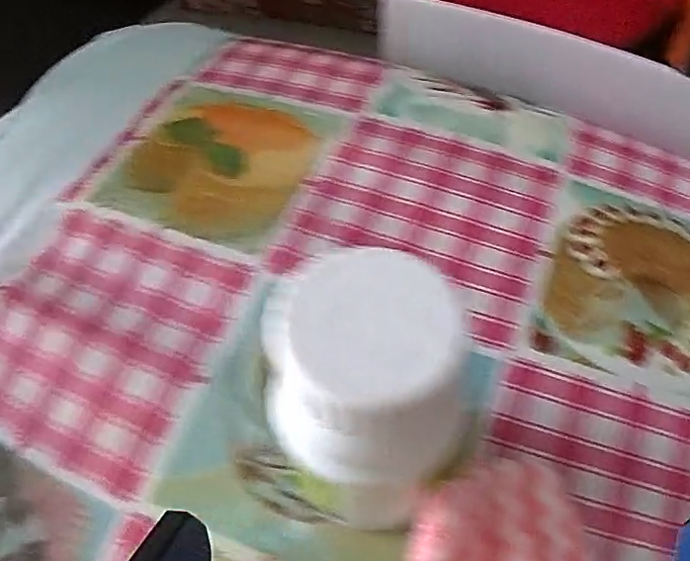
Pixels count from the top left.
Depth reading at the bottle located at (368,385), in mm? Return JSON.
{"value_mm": 140}
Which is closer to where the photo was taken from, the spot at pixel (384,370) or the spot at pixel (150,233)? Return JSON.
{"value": "spot at pixel (384,370)"}
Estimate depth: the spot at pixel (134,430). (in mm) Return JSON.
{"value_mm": 239}
